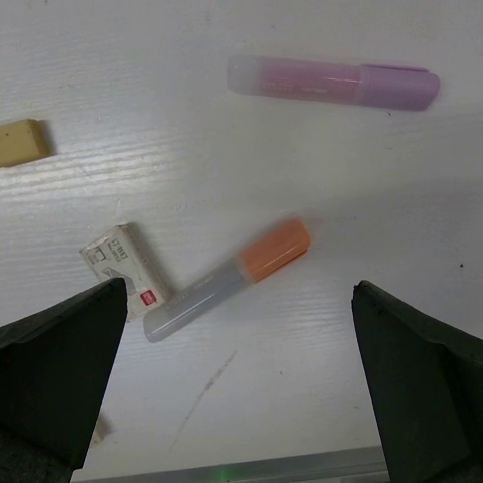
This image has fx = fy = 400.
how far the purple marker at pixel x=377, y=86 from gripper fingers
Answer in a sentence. The purple marker at pixel x=377, y=86 is located 15.2 centimetres from the end effector's fingertips.
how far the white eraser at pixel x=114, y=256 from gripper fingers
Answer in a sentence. The white eraser at pixel x=114, y=256 is located 11.8 centimetres from the end effector's fingertips.
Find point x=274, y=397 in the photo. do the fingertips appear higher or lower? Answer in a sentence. The fingertips are higher in the photo.
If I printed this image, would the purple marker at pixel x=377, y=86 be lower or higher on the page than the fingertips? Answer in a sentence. The purple marker at pixel x=377, y=86 is higher in the image.
